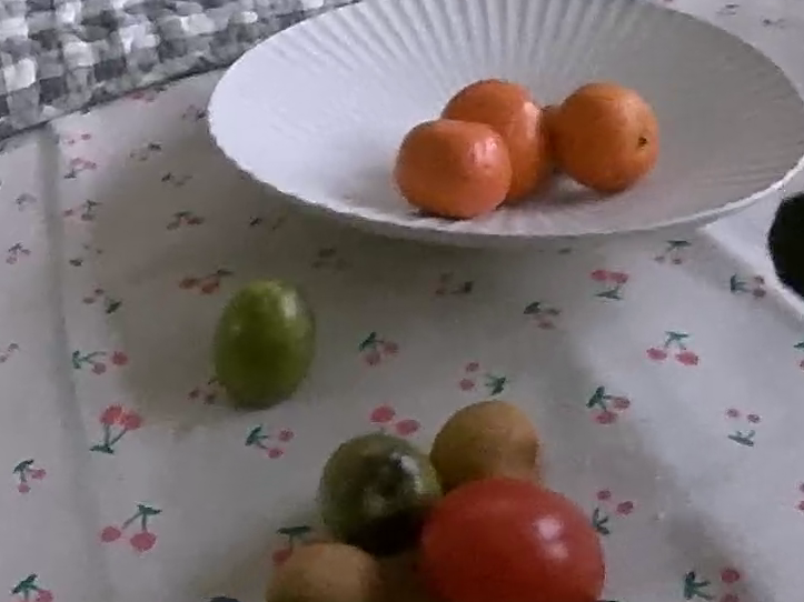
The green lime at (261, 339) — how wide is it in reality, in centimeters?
2.8
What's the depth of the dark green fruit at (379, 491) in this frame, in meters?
0.172
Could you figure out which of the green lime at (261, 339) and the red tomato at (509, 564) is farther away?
green lime
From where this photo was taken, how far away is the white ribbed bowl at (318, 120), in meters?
0.297
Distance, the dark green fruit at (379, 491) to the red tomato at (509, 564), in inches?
1.3
